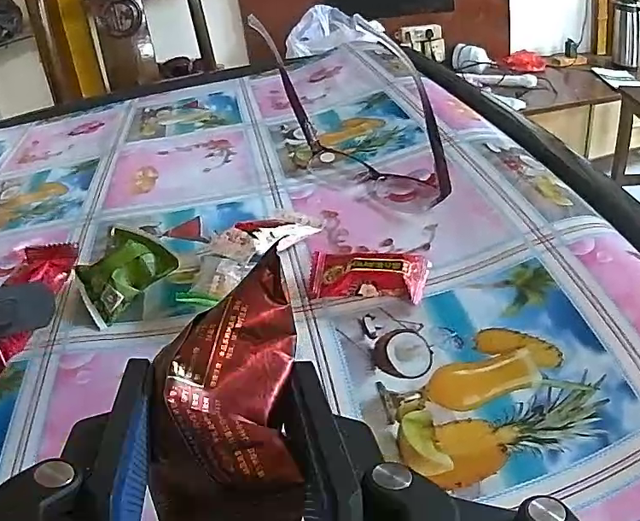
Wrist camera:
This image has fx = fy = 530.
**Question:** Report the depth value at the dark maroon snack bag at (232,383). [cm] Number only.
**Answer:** 10.7

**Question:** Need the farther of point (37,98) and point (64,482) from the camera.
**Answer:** point (37,98)

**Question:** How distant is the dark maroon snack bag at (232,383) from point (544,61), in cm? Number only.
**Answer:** 219.4

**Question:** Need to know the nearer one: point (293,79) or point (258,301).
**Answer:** point (258,301)

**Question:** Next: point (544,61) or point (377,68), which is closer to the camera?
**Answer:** point (377,68)

